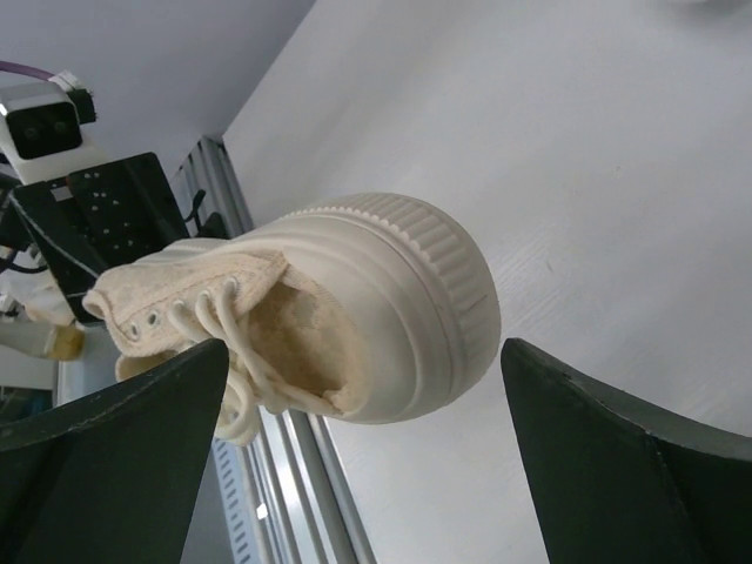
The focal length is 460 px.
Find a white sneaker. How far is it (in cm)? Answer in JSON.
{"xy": [354, 308], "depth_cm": 15.4}
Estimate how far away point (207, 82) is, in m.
0.729
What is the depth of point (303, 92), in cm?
60.9
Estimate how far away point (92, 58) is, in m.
0.647
